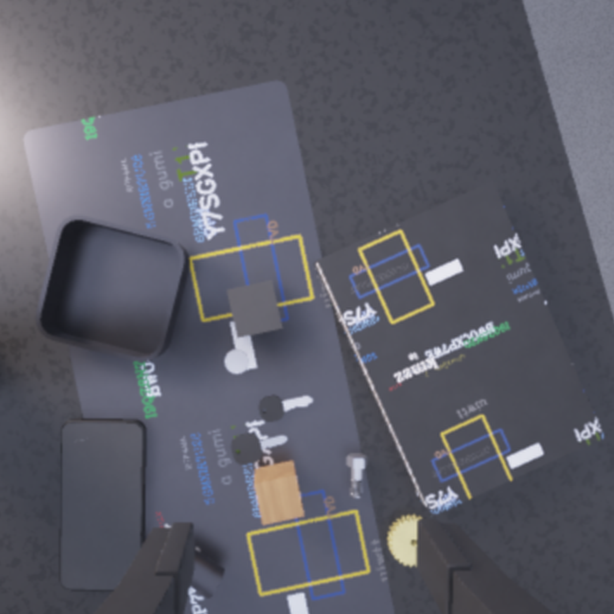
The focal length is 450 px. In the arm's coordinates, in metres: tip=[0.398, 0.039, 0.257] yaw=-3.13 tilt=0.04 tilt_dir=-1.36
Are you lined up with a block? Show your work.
Block: at (255, 308)
Where the gripper would land: (279, 381)
Gap right in the picture ≈ -0.020 m
Gap up in the picture ≈ 0.065 m
Picture right, in the arm's axes = (cos(yaw), sin(yaw)) = (cos(-3.13), sin(-3.13)) = (-1.000, -0.012)
Picture up, in the arm's axes = (-sin(yaw), cos(yaw)) = (0.012, -1.000)
Move = gap right × picture right + gap up × picture up = -0.020 × (-1.000, -0.012) + 0.065 × (0.012, -1.000) = (0.021, -0.065) m
Goal = tip + move = (0.398, 0.039) + (0.021, -0.065) = (0.419, -0.026) m
Length of the move = √(0.021² + (-0.065)²) = 0.068 m
Lined up (within 0.02 m)? 0.068 ≥ 0.02, so no
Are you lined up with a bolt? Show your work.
Bolt: at (357, 473)
Where the gripper would land: (279, 381)
Gap right in the picture ≈ 0.067 m
Gap up in the picture ≈ -0.078 m
Picture right, in the arm's axes = (cos(yaw), sin(yaw)) = (cos(-3.13), sin(-3.13)) = (-1.000, -0.012)
Picture up, in the arm's axes = (-sin(yaw), cos(yaw)) = (0.012, -1.000)
Move = gap right × picture right + gap up × picture up = 0.067 × (-1.000, -0.012) + (-0.078) × (0.012, -1.000) = (-0.068, 0.077) m
Goal = tip + move = (0.398, 0.039) + (-0.068, 0.077) = (0.330, 0.116) m
Length of the move = √((-0.068)² + 0.077²) = 0.103 m
Lined up (within 0.02 m)? 0.103 ≥ 0.02, so no
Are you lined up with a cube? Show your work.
Cube: at (277, 493)
Where the gripper would land: (279, 381)
Gap right in the picture ≈ -0.003 m
Gap up in the picture ≈ -0.086 m
Picture right, in the arm's axes = (cos(yaw), sin(yaw)) = (cos(-3.13), sin(-3.13)) = (-1.000, -0.012)
Picture up, in the arm's axes = (-sin(yaw), cos(yaw)) = (0.012, -1.000)
Move = gap right × picture right + gap up × picture up = -0.003 × (-1.000, -0.012) + (-0.086) × (0.012, -1.000) = (0.002, 0.086) m
Goal = tip + move = (0.398, 0.039) + (0.002, 0.086) = (0.400, 0.125) m
Length of the move = √(0.002² + 0.086²) = 0.086 m
Lined up (within 0.02 m)? 0.086 ≥ 0.02, so no
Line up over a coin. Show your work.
Coin: at (236, 362)
Where the gripper would land: (279, 381)
Gap right in the picture ≈ -0.038 m
Gap up in the picture ≈ 0.017 m
Picture right, in the arm's axes = (cos(yaw), sin(yaw)) = (cos(-3.13), sin(-3.13)) = (-1.000, -0.012)
Picture up, in the arm's axes = (-sin(yaw), cos(yaw)) = (0.012, -1.000)
Move = gap right × picture right + gap up × picture up = -0.038 × (-1.000, -0.012) + 0.017 × (0.012, -1.000) = (0.038, -0.017) m
Goal = tip + move = (0.398, 0.039) + (0.038, -0.017) = (0.436, 0.022) m
Length of the move = √(0.038² + (-0.017)²) = 0.042 m
Lined up before the move (within 0.02 m)? 0.042 ≥ 0.02, so no
